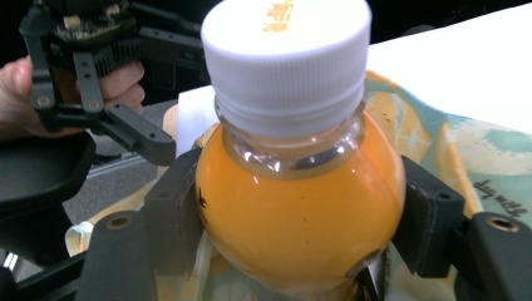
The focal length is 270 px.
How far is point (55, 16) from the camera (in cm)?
17.0
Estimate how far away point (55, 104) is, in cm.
14.0
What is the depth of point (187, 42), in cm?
19.7
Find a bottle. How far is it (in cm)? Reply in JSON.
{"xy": [300, 173], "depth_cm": 6.3}
